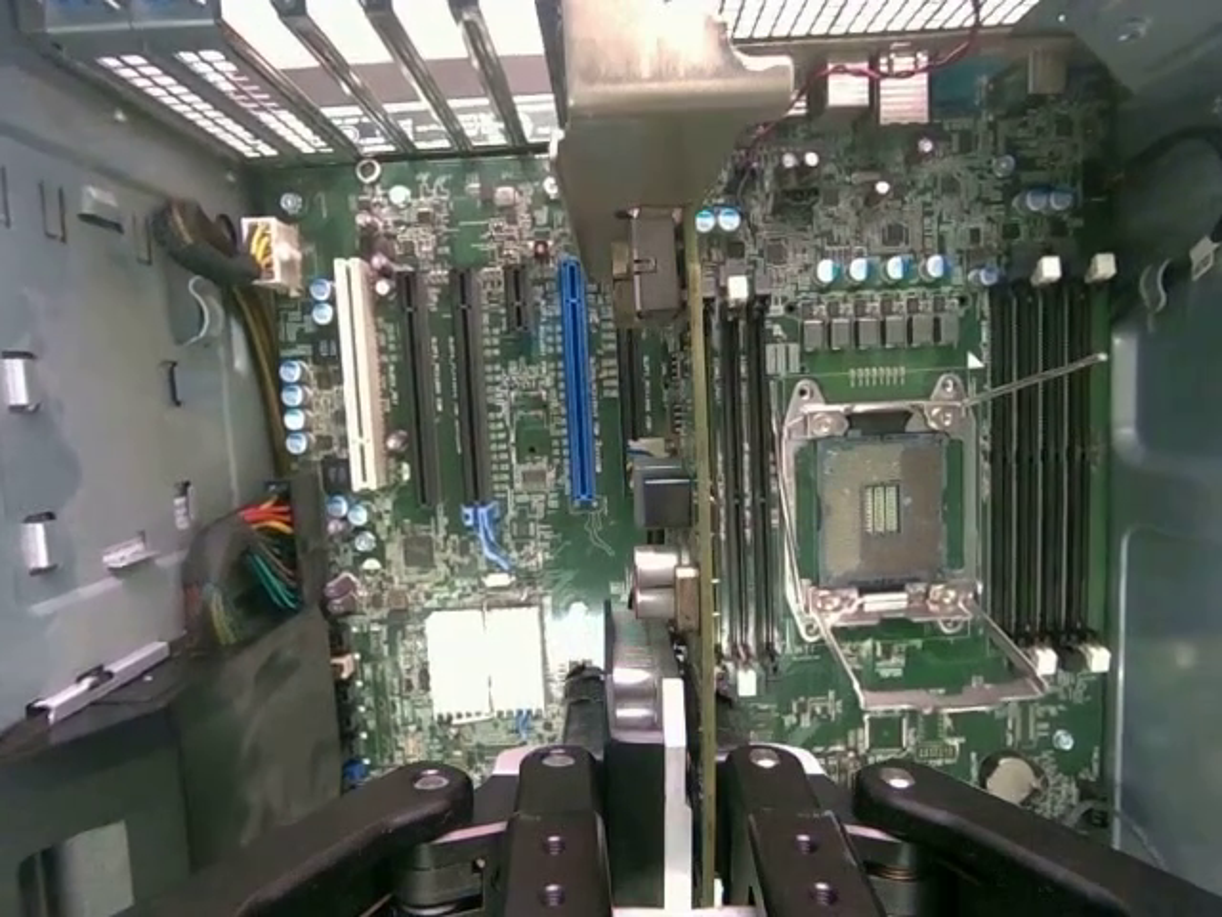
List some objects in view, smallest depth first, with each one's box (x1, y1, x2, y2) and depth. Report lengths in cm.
- colorful wire bundle: [239, 499, 298, 609]; 26.1 cm
- black memory slot: [504, 266, 531, 334]; 28.0 cm
- white expansion slot: [334, 258, 390, 493]; 28.0 cm
- black memory slot: [395, 271, 441, 506]; 28.1 cm
- black memory slot: [1065, 285, 1092, 632]; 28.1 cm
- blue expansion slot: [558, 258, 596, 504]; 28.2 cm
- black memory slot: [1027, 288, 1058, 636]; 28.3 cm
- black memory slot: [1008, 285, 1033, 640]; 28.4 cm
- black memory slot: [987, 287, 1014, 632]; 28.4 cm
- blue cable: [462, 502, 512, 571]; 28.4 cm
- black memory slot: [712, 315, 756, 646]; 28.7 cm
- black memory slot: [451, 269, 491, 506]; 28.7 cm
- black memory slot: [743, 302, 777, 653]; 28.8 cm
- black memory slot: [1041, 287, 1067, 638]; 29.2 cm
- black memory slot: [995, 288, 1020, 634]; 29.3 cm
- green motherboard: [275, 65, 1109, 814]; 29.3 cm
- black memory slot: [703, 300, 739, 653]; 29.7 cm

